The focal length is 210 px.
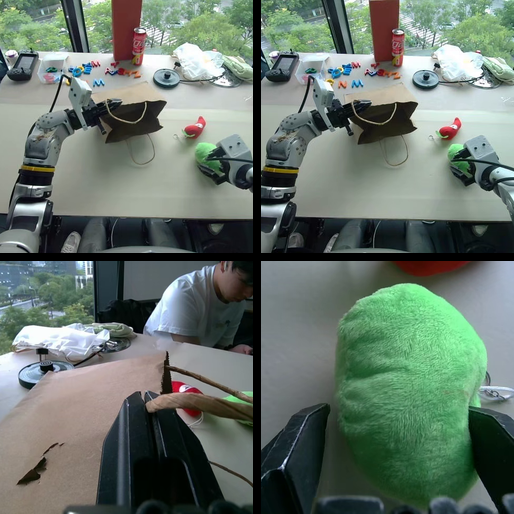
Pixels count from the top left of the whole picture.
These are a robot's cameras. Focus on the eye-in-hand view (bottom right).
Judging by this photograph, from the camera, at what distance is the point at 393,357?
7.9 cm

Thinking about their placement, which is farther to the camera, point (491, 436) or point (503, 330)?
point (503, 330)

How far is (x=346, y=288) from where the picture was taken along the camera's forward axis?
140 millimetres

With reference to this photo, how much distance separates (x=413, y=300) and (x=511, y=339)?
8.5 cm

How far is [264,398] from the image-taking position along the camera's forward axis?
107mm

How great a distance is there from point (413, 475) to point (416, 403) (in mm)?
25

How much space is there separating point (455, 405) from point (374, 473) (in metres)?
0.039

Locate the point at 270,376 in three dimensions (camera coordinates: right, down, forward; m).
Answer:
(-0.065, -0.006, 0.111)

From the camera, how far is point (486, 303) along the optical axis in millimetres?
146

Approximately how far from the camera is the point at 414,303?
0.293ft

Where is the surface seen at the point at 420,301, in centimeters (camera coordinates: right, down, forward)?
(1.4, -3.7, 9.1)

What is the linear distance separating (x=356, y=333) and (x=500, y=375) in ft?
0.314

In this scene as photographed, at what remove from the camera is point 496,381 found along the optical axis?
0.131 metres

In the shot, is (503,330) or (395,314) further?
(503,330)

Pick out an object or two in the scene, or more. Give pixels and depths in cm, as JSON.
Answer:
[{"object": "green plush toy", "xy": [409, 393], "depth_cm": 7.4}]

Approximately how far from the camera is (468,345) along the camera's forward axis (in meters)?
0.092

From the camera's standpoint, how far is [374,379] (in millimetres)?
79
